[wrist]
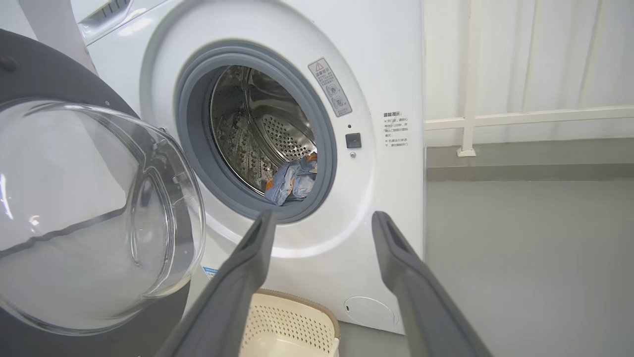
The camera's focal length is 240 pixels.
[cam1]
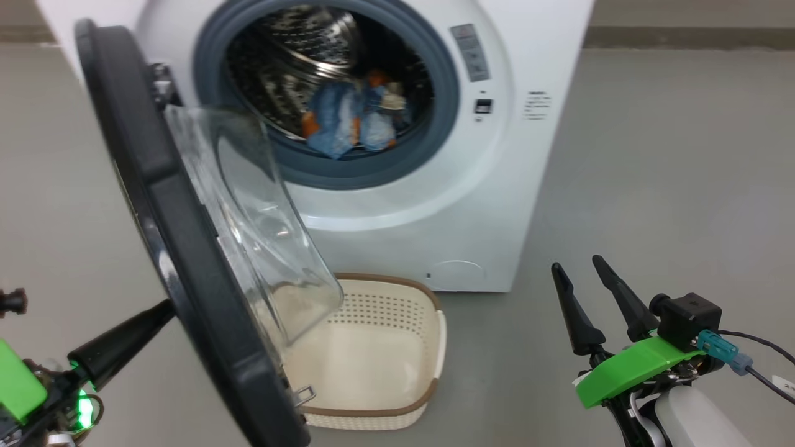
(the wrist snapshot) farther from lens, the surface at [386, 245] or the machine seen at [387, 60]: the machine seen at [387, 60]
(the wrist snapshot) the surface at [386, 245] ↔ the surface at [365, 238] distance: 35.1 centimeters
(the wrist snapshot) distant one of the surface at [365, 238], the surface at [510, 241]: the surface at [510, 241]
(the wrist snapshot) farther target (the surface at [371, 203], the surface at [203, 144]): the surface at [203, 144]
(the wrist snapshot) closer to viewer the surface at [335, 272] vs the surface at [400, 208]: the surface at [400, 208]
